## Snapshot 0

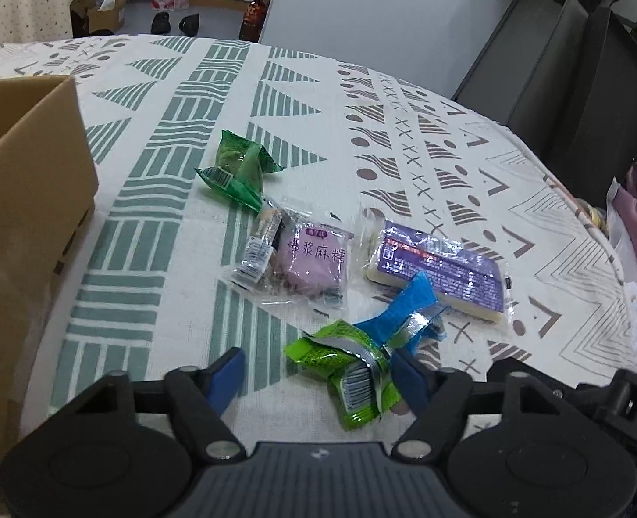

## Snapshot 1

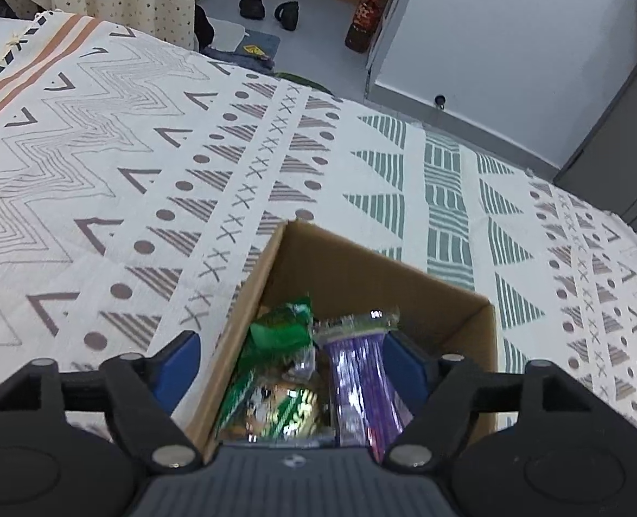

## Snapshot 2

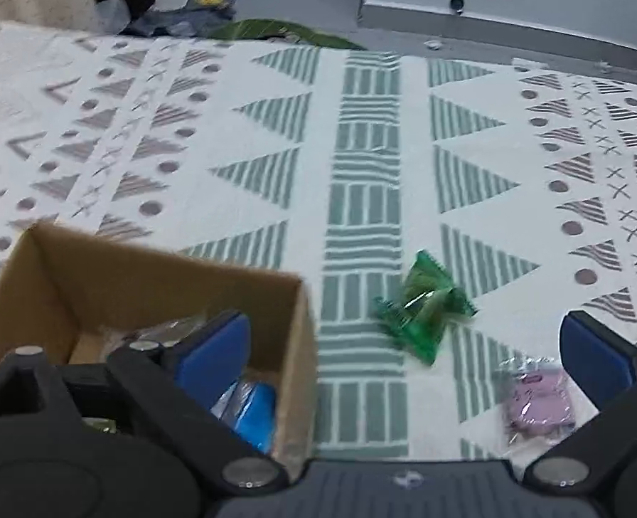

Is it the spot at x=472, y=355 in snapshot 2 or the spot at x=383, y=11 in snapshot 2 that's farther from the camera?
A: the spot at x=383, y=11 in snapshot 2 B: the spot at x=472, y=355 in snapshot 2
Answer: A
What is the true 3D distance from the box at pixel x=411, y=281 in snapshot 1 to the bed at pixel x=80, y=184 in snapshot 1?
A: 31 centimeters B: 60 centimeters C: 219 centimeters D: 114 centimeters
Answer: A
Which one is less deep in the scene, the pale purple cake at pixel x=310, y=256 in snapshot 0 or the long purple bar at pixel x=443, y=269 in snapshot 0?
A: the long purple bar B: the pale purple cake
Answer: B
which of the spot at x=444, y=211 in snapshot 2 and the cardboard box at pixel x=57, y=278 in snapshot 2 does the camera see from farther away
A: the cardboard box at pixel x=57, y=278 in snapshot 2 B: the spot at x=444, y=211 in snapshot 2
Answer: B
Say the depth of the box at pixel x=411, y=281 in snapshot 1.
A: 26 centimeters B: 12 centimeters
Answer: A
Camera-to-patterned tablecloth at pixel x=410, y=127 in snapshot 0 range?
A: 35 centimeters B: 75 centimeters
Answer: A
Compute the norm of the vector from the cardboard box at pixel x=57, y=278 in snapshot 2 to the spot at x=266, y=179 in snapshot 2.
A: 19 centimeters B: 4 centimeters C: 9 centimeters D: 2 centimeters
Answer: A
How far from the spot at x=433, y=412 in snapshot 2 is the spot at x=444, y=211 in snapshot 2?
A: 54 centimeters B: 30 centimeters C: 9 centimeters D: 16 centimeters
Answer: D
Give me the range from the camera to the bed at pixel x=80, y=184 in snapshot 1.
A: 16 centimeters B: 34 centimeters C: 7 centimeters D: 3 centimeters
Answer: B
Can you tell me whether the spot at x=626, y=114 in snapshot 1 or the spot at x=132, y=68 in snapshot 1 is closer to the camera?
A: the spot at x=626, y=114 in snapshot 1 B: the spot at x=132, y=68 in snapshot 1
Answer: B
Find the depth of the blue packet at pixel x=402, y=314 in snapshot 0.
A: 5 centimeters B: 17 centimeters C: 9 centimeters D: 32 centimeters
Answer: B
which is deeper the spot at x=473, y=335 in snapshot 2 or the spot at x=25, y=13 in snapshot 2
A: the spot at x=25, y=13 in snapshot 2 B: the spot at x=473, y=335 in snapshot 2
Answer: A
